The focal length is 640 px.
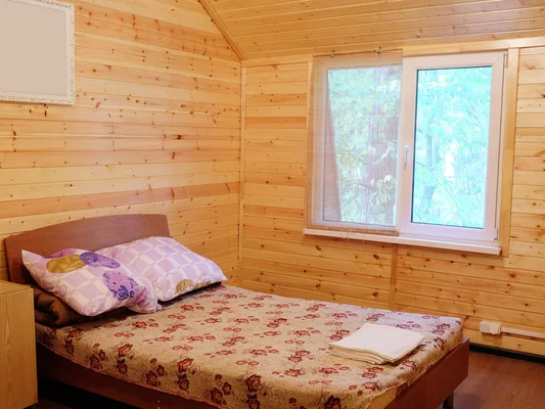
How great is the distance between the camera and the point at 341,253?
4.57 m

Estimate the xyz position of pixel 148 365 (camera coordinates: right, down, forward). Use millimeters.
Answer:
(-531, 691, 2732)

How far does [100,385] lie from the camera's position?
9.57 feet

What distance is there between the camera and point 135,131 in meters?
3.96

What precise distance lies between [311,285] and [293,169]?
87cm

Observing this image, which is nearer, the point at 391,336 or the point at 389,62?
the point at 391,336

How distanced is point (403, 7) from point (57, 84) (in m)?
2.07

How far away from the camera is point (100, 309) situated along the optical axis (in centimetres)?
301

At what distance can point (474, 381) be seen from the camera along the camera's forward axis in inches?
141

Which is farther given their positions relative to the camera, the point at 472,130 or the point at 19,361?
the point at 472,130

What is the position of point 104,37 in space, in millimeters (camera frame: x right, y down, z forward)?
(-974, -972, 3695)

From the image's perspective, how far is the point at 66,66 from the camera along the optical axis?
3.45 m

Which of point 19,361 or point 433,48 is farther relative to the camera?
point 433,48

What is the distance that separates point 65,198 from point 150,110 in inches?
33.8

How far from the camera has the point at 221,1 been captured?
434 cm

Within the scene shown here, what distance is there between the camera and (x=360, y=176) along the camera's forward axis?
14.5 feet

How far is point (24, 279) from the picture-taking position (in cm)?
322

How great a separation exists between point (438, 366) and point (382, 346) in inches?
13.7

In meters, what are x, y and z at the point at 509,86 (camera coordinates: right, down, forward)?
(1.43, -0.71, 3.87)

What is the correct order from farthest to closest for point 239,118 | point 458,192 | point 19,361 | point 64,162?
1. point 239,118
2. point 458,192
3. point 64,162
4. point 19,361

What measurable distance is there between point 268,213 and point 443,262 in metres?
1.37

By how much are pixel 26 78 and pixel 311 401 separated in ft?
7.09

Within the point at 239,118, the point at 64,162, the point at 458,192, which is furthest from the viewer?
the point at 239,118
